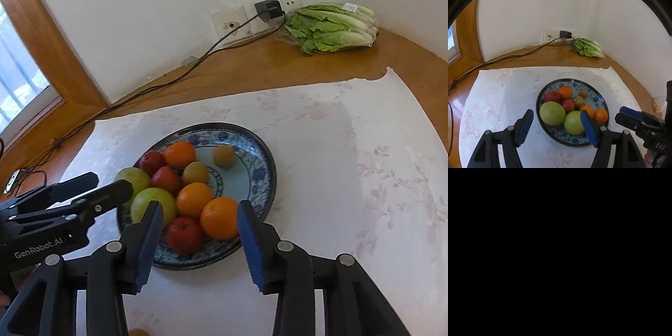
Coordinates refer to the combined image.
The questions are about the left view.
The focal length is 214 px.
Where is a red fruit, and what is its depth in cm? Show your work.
Pixel: (183, 234)
Edges: (170, 223), (201, 248)
Size in pixels = √((201 - 170)² + (248 - 223)²) = 40 px
Actual size ≈ 3.2 cm
Depth = focal length · actual size / size in pixels = 214 · 3.2 / 40 = 17.1 cm
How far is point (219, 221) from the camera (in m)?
0.16
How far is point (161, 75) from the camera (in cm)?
52.0
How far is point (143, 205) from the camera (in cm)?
18.0
